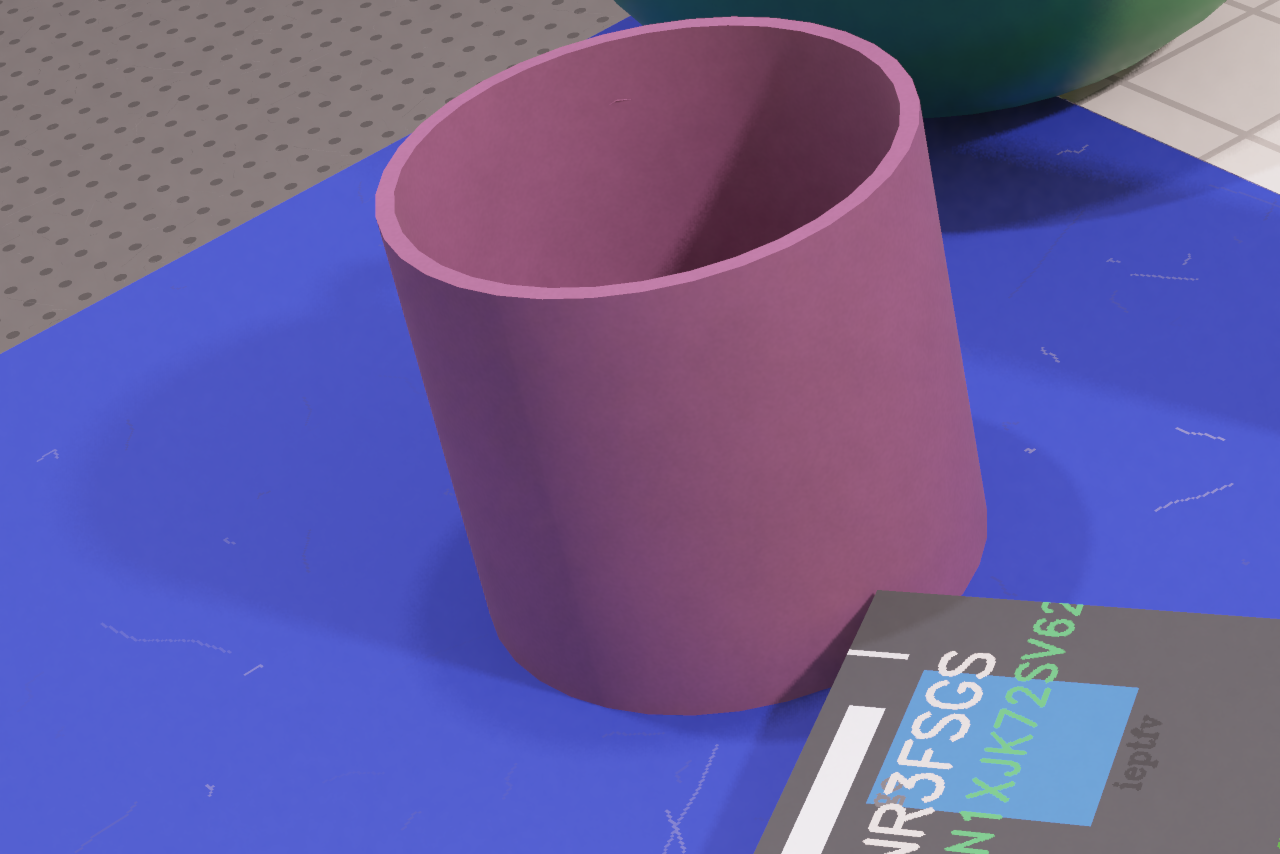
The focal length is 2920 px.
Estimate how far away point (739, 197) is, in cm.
50.3
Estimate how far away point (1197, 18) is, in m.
0.579
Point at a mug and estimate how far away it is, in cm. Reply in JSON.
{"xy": [703, 401], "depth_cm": 42.9}
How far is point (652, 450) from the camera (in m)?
0.434
